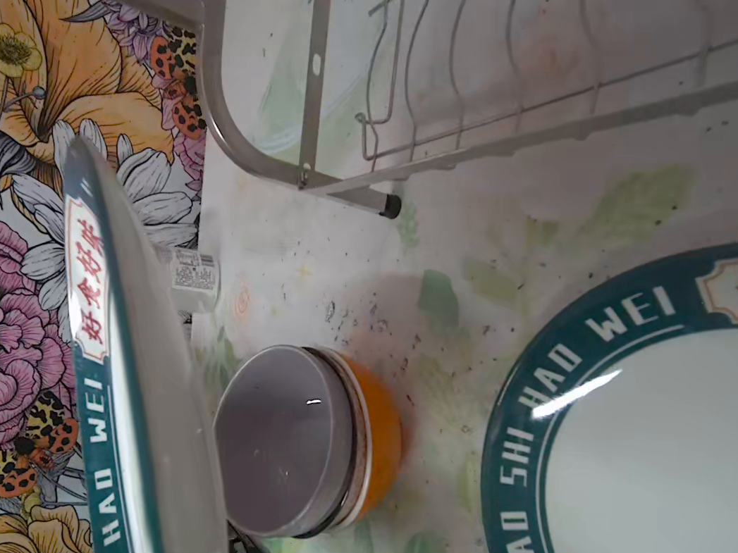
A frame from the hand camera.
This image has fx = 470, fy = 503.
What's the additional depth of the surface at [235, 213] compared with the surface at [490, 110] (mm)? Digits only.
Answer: 286
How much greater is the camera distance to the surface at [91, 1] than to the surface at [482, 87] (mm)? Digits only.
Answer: 349
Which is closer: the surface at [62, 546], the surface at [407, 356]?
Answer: surface at [407, 356]
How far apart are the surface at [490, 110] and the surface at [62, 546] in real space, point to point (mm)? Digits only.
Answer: 797
